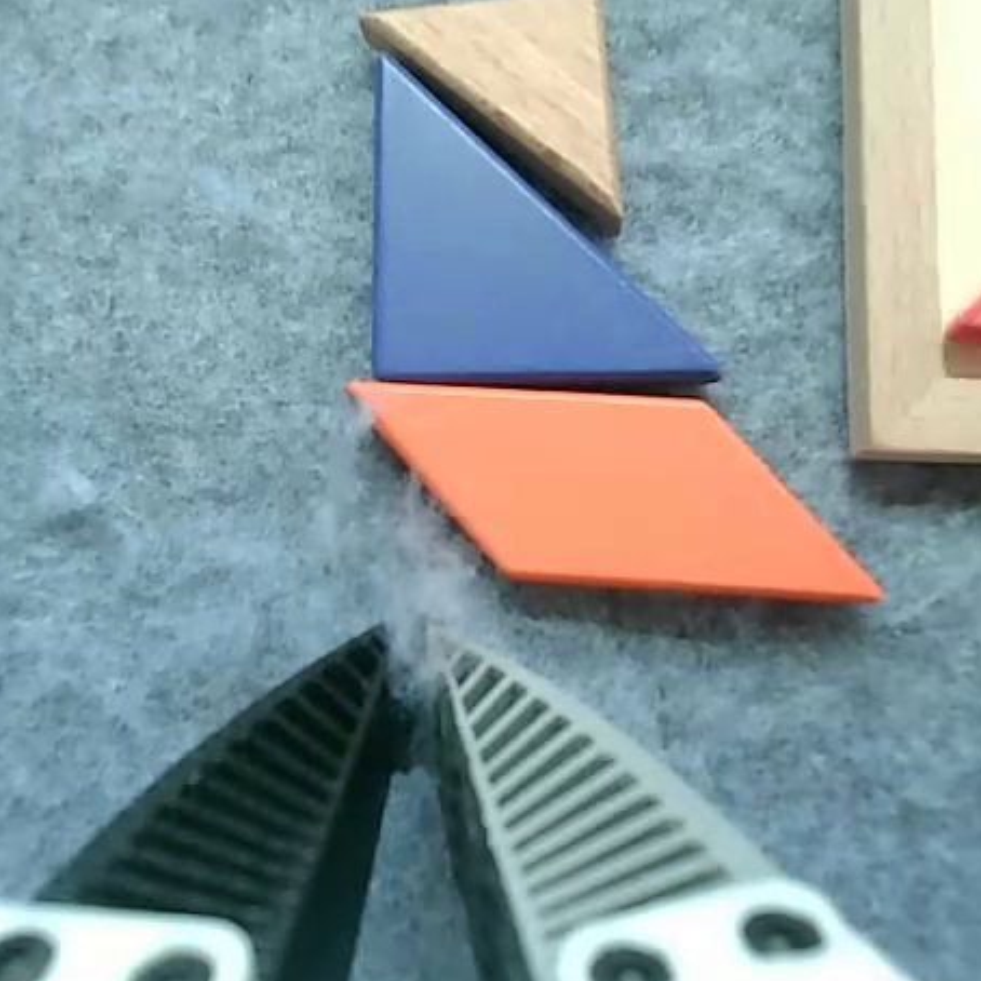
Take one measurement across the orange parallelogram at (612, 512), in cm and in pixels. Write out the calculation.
Actual span ≈ 2.5 cm
Endpoints: (608, 585), (621, 396)
Apparent span = sqrt((621 - 608)^2 + (585 - 396)^2) = 189 px
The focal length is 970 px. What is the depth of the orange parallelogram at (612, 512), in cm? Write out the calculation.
Distance = focal length * actual span / apparent span = 970 * 2.5 / 189 = 12.8 cm
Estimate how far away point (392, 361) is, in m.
0.130
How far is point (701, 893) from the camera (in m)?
0.080
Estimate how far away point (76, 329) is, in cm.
14.2
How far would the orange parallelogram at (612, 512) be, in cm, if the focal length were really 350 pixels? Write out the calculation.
Distance = focal length * actual span / apparent span = 350 * 2.5 / 189 = 4.6 cm
